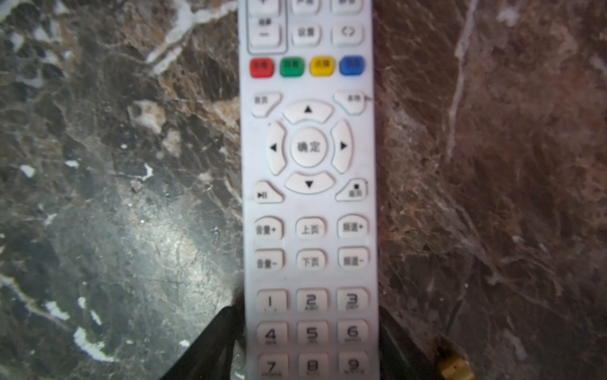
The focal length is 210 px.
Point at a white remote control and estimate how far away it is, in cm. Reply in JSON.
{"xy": [304, 41], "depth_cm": 7.4}
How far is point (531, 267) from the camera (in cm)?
9.7
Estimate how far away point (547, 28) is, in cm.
9.2
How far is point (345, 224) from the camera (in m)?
0.077
